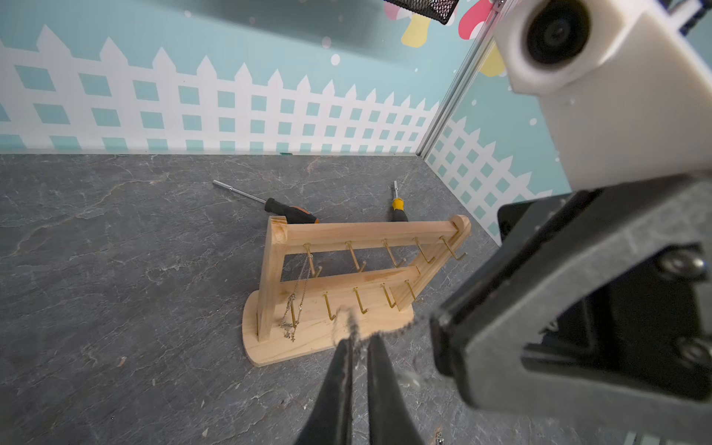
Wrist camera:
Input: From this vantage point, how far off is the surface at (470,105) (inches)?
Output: Maybe 29.0 in.
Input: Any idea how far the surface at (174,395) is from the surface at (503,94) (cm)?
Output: Best guess: 84.0 cm.
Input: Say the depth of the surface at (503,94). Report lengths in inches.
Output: 25.8 in.
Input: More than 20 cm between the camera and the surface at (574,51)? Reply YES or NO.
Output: NO.
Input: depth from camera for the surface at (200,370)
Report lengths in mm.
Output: Depth: 273 mm.
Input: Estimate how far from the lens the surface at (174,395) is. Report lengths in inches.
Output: Estimated at 10.0 in.
